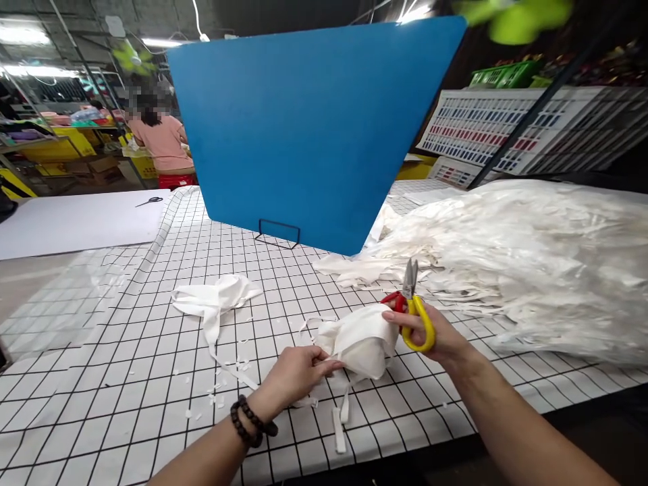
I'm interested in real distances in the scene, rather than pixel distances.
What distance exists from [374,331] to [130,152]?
2833 millimetres

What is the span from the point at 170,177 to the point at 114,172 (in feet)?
5.128

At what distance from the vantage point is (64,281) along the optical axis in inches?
17.77

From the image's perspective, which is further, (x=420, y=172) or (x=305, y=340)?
(x=420, y=172)

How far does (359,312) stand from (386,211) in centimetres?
55.6

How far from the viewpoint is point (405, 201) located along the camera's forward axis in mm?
1143

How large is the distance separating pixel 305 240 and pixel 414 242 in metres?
0.330

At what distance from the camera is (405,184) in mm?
1395

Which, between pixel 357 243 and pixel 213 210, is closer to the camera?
pixel 357 243

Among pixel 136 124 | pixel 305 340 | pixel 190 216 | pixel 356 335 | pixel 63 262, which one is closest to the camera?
pixel 356 335

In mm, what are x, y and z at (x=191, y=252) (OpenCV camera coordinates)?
(-414, 41, 598)

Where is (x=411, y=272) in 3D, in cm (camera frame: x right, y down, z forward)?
(12.3, 5.8, 33.4)

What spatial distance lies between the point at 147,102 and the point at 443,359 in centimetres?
246.5

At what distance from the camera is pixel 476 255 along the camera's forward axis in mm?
608

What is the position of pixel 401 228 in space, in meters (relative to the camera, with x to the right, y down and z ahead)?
(0.224, -0.056, 0.690)

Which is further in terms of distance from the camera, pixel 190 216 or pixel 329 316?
pixel 190 216

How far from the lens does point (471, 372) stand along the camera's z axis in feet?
0.986

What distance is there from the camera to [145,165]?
8.549 feet

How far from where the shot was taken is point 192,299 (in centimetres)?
45.6

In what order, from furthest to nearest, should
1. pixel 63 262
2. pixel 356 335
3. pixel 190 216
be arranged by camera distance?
pixel 190 216, pixel 63 262, pixel 356 335

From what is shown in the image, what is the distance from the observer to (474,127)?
4.552 feet

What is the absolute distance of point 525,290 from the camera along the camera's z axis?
0.566m

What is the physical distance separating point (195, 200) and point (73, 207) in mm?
489
